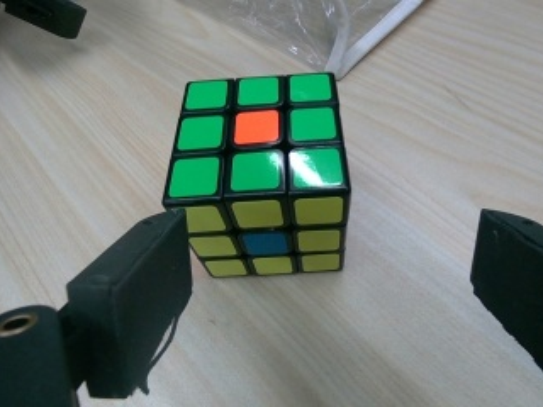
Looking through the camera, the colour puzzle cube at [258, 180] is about 11.1 cm away.
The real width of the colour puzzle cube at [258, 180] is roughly 5.5 cm.
